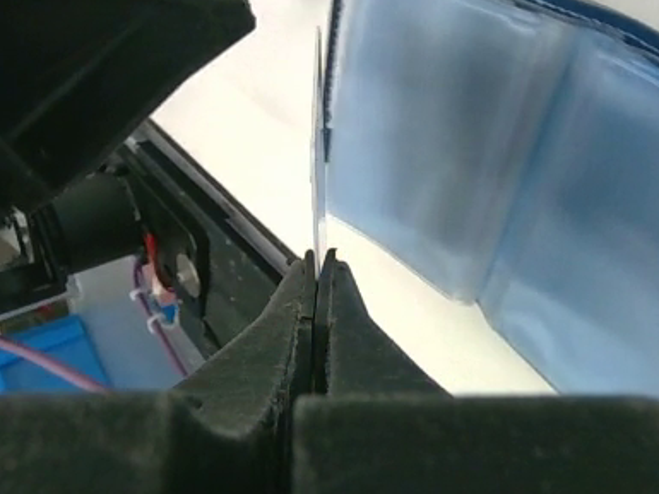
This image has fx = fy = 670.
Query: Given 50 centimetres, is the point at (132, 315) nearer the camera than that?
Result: no
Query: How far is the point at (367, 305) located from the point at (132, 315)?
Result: approximately 389 millimetres
